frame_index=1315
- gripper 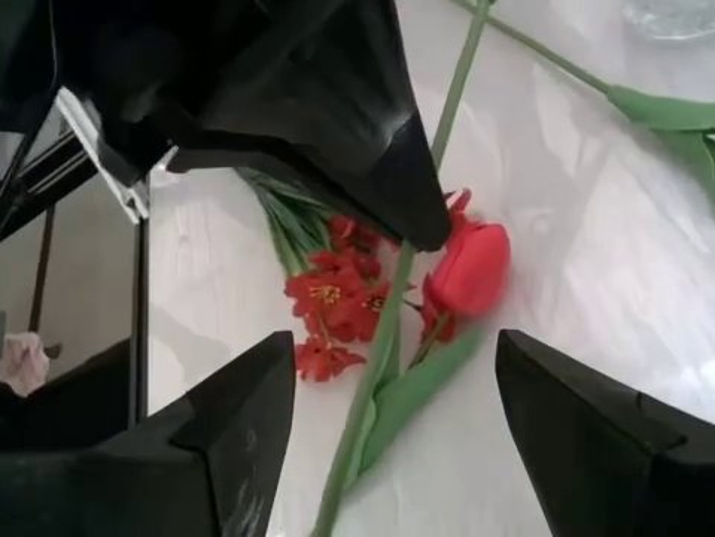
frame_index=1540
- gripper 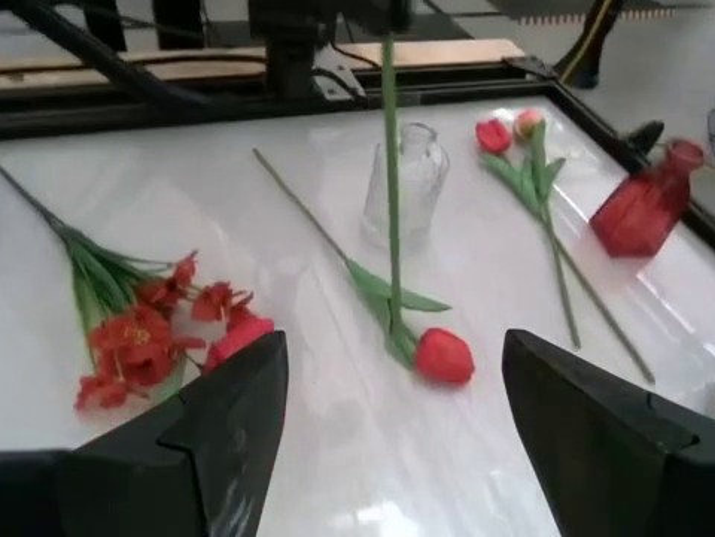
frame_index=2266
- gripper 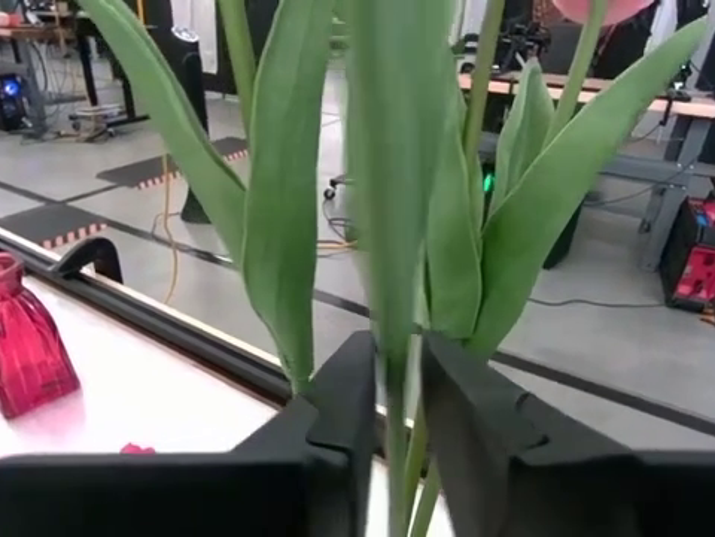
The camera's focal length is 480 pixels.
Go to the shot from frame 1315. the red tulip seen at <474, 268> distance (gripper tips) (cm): 12
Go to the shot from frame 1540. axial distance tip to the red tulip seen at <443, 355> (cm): 20
